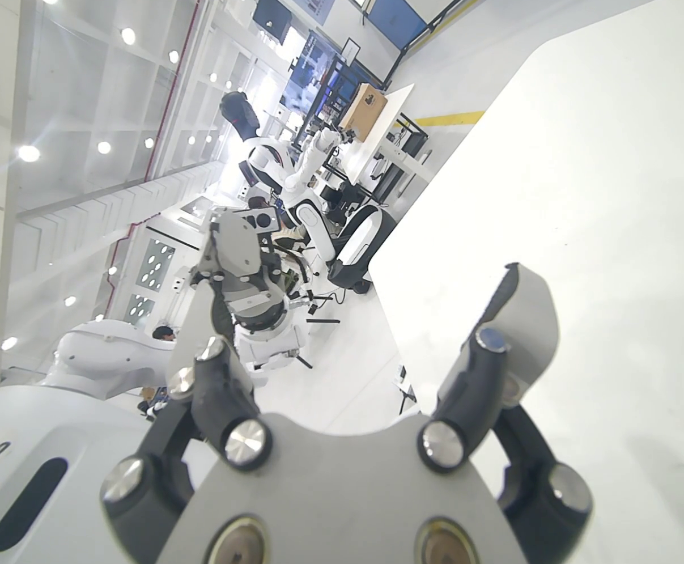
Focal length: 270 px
- Find the depth of the spot at pixel (166, 501).
(A) 3 centimetres
(B) 13 centimetres
(C) 26 centimetres
(D) 7 centimetres
- (D)
- Can you tell how far the spot at pixel (467, 56) is from the camera?
(A) 215 centimetres
(B) 424 centimetres
- (A)
- Can you tell me whether the spot at pixel (103, 219) or the spot at pixel (152, 486) is closer to the camera?
(A) the spot at pixel (152, 486)
(B) the spot at pixel (103, 219)
- (A)
- What is the depth value of the spot at pixel (424, 28)?
(A) 342 centimetres
(B) 606 centimetres
(C) 1903 centimetres
(D) 1074 centimetres
- (A)
- How far apart are the spot at pixel (152, 486) and the spot at pixel (424, 28) in real space, point to point?
(A) 1019 centimetres
(B) 515 centimetres
- (B)
- What's the straight distance from the spot at pixel (450, 93) over to the spot at pixel (467, 56)?
(A) 33 centimetres
(B) 17 centimetres
- (A)
- For this image, determine the depth of the spot at pixel (450, 93).
(A) 430 centimetres
(B) 58 centimetres
(C) 221 centimetres
(D) 114 centimetres
- (C)
